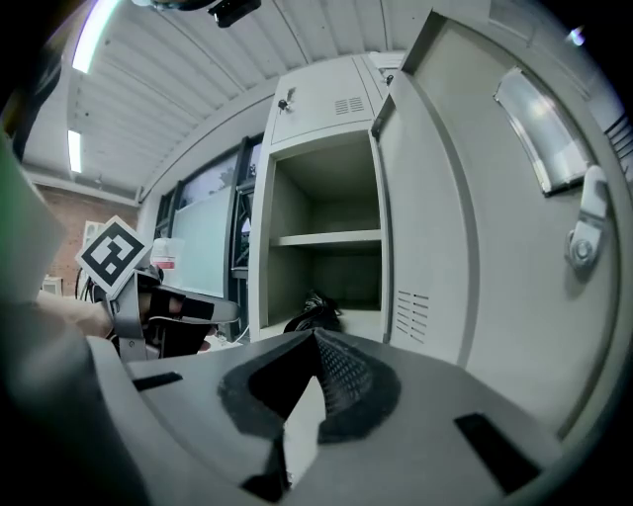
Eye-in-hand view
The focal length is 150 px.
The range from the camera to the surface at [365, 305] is 51.1 cm.
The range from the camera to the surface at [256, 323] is 28.6 cm.
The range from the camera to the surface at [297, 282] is 49.0 cm.
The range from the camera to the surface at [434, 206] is 12.7 cm.
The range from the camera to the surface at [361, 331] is 28.7 cm.
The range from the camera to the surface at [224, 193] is 147.6 cm.
